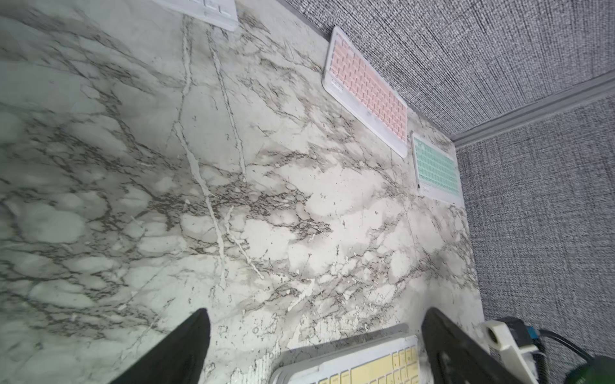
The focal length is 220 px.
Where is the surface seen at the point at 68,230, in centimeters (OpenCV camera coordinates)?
(-16.5, 2.5, 15.4)

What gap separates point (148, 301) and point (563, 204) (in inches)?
33.93

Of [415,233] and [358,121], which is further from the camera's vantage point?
[415,233]

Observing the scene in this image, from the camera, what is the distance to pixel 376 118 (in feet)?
1.413

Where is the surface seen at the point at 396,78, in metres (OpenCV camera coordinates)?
(0.219, -0.258, 0.525)

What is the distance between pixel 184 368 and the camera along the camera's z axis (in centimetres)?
8.1

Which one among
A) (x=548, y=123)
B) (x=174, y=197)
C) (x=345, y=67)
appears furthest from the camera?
(x=548, y=123)

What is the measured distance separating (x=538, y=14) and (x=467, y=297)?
572 mm

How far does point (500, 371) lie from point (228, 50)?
32.7 centimetres

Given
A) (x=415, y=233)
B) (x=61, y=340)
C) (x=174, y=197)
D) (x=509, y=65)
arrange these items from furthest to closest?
(x=509, y=65), (x=415, y=233), (x=174, y=197), (x=61, y=340)

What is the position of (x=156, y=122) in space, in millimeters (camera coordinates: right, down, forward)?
(-136, -59, 202)

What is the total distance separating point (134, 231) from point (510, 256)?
84.0 cm

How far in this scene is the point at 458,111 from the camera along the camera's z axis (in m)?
0.635

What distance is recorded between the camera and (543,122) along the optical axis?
1.939 feet

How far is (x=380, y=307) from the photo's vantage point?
1.081 ft

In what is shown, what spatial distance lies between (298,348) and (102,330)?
172 mm

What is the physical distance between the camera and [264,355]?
21.4cm

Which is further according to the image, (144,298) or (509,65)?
(509,65)

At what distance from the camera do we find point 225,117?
24.3cm

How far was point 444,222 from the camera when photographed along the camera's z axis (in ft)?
1.736

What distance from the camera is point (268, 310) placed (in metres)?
0.225

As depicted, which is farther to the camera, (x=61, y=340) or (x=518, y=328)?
(x=518, y=328)

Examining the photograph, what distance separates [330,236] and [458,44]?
47.6 cm
